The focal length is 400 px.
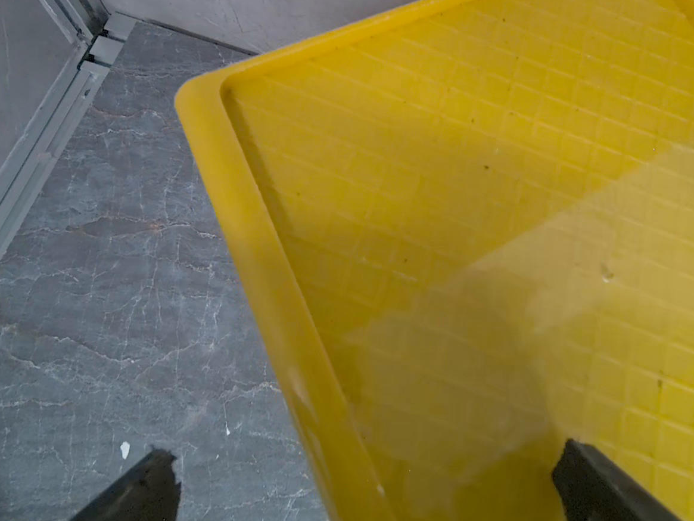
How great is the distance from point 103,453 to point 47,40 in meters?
0.361

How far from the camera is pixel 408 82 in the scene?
0.120 meters

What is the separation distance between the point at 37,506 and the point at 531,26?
39.0cm

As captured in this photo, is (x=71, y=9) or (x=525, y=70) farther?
(x=71, y=9)

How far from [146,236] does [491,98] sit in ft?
0.994

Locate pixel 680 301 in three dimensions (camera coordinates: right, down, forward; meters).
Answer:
(0.092, 0.011, 0.105)

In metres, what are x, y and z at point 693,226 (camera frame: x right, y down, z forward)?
(0.101, -0.009, 0.110)

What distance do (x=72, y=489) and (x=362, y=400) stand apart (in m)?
0.297

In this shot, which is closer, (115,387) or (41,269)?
(115,387)

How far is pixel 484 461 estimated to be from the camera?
95 millimetres

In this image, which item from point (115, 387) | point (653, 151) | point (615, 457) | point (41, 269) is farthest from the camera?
point (41, 269)

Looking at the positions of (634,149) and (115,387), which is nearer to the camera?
(634,149)

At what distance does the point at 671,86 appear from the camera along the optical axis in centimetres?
12.2

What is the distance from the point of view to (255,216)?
106 mm

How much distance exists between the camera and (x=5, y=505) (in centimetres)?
29.0

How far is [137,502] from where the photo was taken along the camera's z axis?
0.084 meters

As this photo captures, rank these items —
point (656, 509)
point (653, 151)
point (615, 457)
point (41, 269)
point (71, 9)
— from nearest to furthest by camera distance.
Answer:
point (656, 509), point (615, 457), point (653, 151), point (41, 269), point (71, 9)

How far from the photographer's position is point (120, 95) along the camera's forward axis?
0.370 metres

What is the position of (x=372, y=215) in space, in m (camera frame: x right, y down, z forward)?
(0.007, -0.012, 0.110)

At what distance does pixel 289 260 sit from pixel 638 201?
10.2 cm

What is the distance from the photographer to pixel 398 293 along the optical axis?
0.105 m

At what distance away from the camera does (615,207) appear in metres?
0.112

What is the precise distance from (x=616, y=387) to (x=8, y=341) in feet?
1.276
